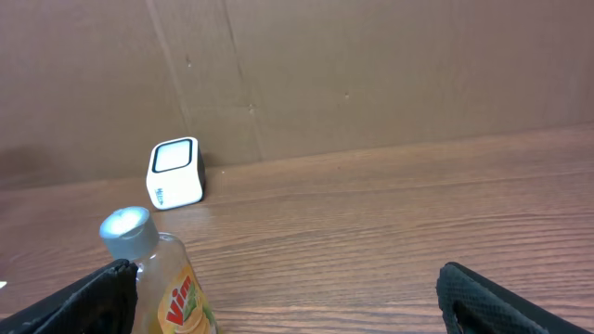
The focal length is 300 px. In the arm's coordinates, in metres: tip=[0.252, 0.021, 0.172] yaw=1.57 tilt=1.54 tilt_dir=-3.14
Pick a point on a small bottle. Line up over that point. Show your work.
Small bottle: pixel (174, 311)
Where the gripper would land: below the image
Error right in the image ≈ -0.102 m
Error up in the image ≈ 0.074 m
Image right, in the arm's axes = (cos(yaw), sin(yaw)) = (cos(1.57), sin(1.57)) = (0.001, 1.000)
Image up, in the arm's axes = (-sin(yaw), cos(yaw)) = (-1.000, 0.001)
Move = error right * image right + error up * image up = -0.102 * (0.001, 1.000) + 0.074 * (-1.000, 0.001) = (-0.074, -0.102) m
New position = tip + move = (0.252, 0.021) + (-0.074, -0.102) = (0.178, -0.081) m
Length of the move = sqrt((-0.074)^2 + (-0.102)^2) = 0.126 m
Lined up already (within 0.02 m)? 0.126 >= 0.02, so no
